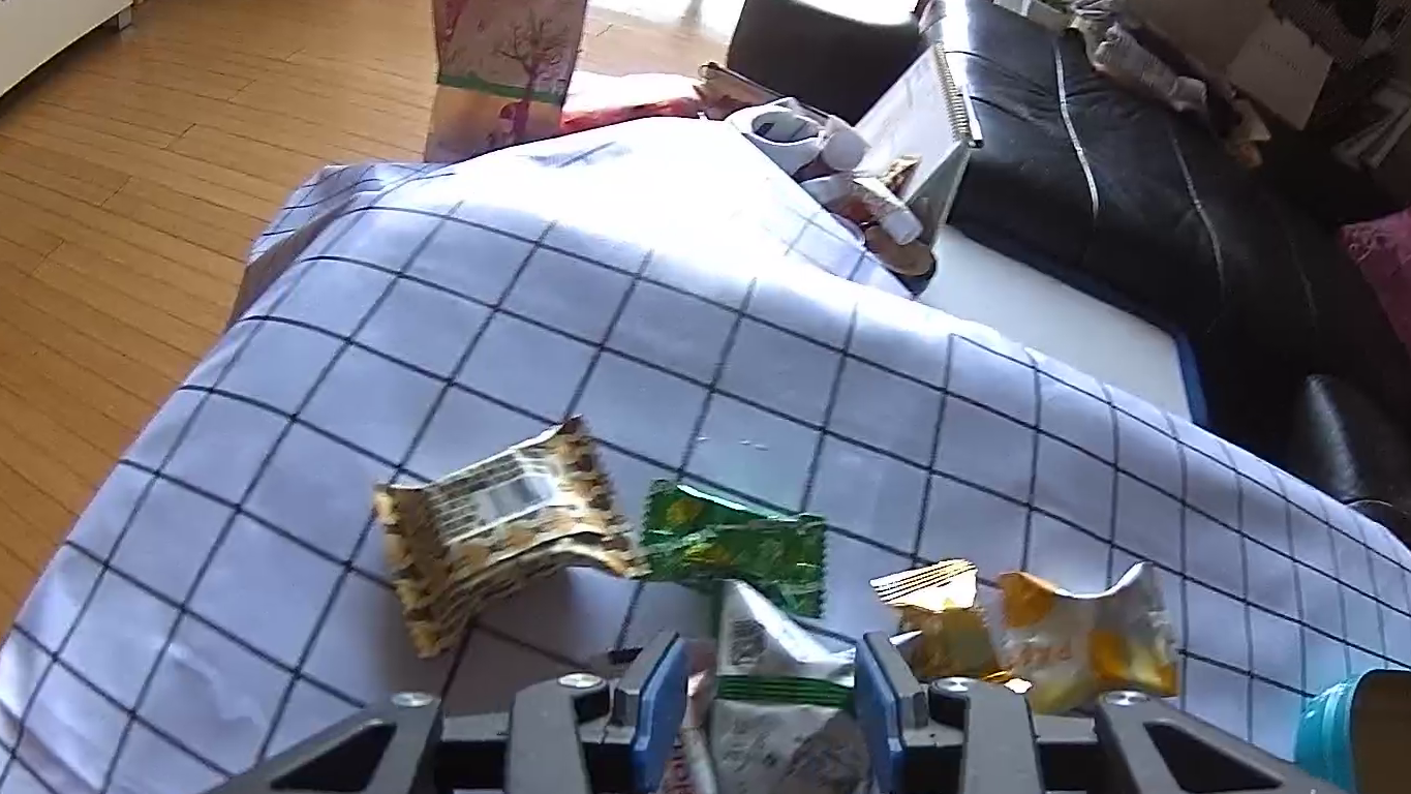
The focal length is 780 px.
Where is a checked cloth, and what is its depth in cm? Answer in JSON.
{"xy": [578, 362], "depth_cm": 25.7}
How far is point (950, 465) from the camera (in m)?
0.278
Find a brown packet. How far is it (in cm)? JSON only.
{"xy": [499, 532], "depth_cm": 19.8}
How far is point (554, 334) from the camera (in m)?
0.259
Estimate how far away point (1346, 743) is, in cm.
23.2
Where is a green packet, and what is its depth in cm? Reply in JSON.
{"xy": [738, 542], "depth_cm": 22.7}
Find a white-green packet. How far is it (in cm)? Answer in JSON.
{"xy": [786, 693], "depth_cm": 19.1}
